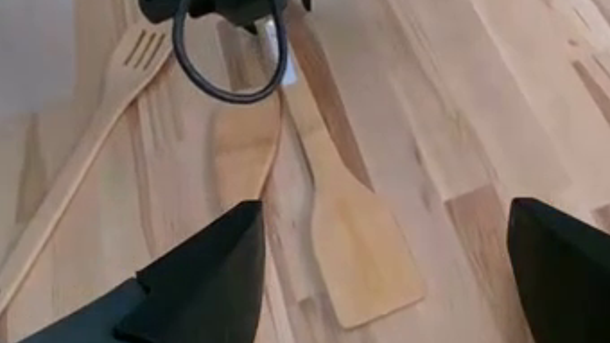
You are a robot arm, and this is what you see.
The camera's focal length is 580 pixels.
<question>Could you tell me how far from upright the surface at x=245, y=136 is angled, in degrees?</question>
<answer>89°</answer>
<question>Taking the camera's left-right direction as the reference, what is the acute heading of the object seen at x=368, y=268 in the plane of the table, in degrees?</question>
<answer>71°</answer>
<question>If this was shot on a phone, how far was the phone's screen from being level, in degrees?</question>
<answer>29°</answer>
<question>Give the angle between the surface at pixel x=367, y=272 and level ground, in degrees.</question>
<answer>0°</answer>
